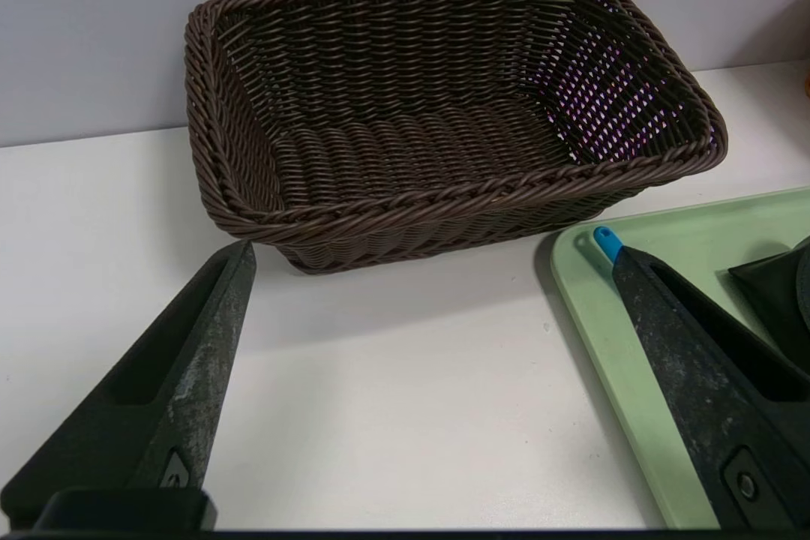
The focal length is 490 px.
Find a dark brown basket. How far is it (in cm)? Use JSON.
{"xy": [418, 128], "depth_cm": 39.3}
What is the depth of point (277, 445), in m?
0.270
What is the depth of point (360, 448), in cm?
27.0
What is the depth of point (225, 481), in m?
0.259
